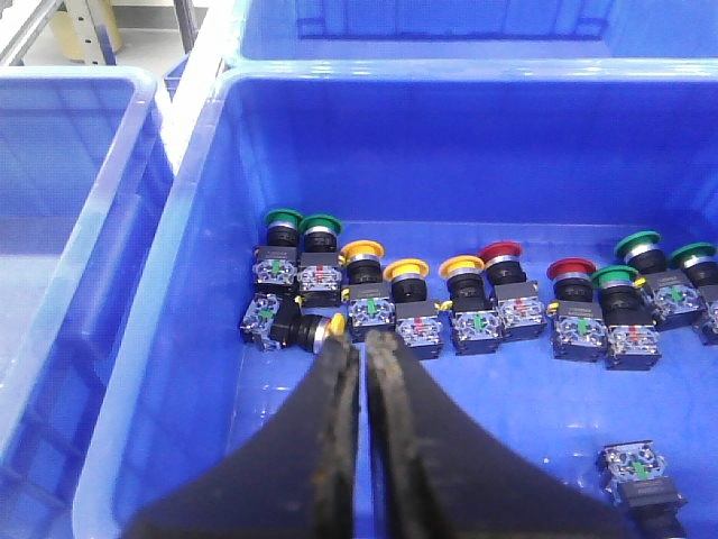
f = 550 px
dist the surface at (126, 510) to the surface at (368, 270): 26.0 centimeters.
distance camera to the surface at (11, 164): 47.2 centimeters.
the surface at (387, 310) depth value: 43.0 centimeters.
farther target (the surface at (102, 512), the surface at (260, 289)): The surface at (260, 289).
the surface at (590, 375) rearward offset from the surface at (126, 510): 19.0 centimeters.
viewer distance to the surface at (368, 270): 45.4 centimeters.
